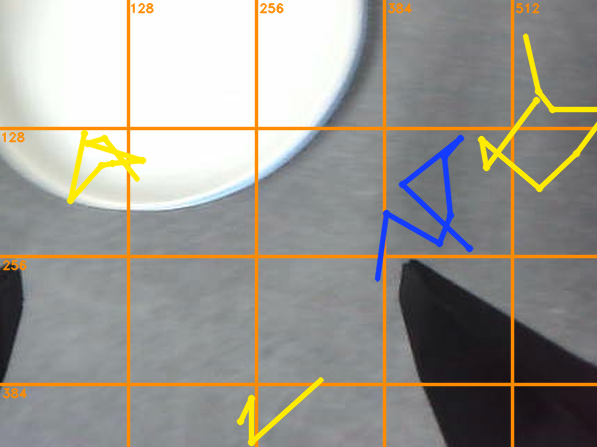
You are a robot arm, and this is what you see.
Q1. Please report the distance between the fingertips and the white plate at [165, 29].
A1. About 0.252 m.

